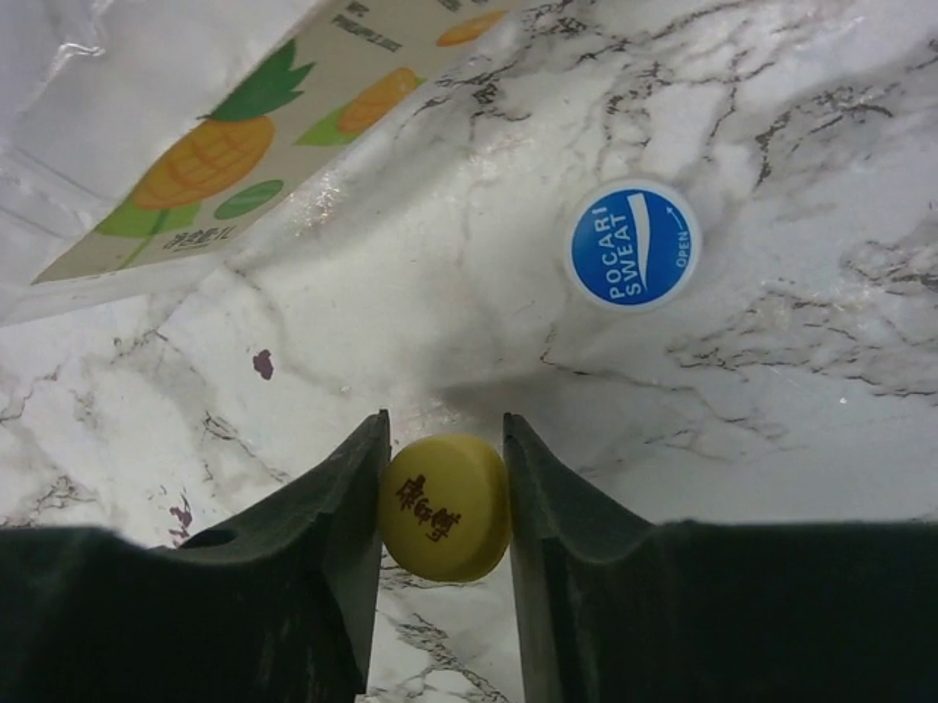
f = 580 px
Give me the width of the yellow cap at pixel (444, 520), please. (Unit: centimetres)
I'd put it at 2.7 centimetres.
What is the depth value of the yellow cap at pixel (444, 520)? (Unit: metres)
It's about 0.115 metres away.
